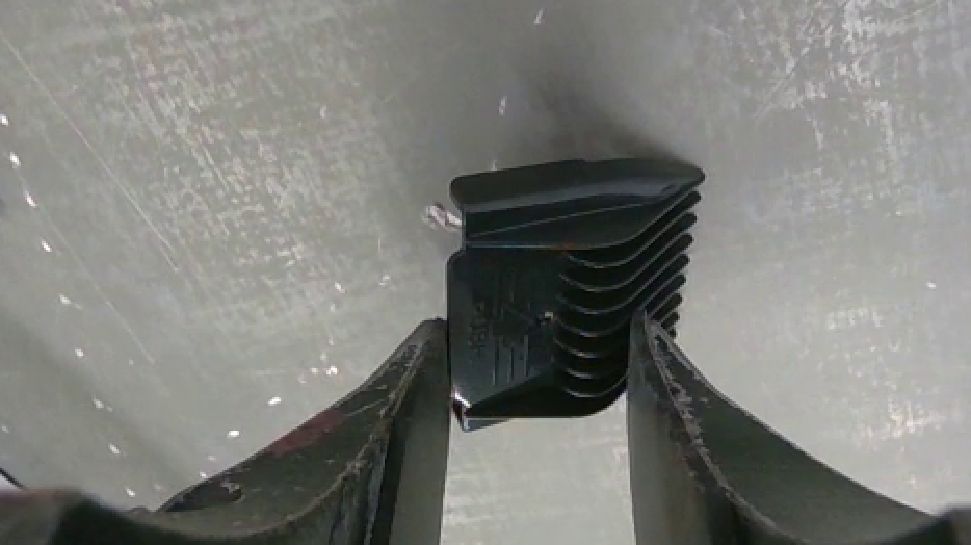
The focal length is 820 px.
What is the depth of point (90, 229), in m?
0.16
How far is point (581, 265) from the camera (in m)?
0.14
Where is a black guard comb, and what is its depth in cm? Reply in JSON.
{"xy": [568, 292], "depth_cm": 14.7}
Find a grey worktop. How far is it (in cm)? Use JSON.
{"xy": [897, 32], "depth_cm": 13.7}
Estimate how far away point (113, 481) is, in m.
0.20
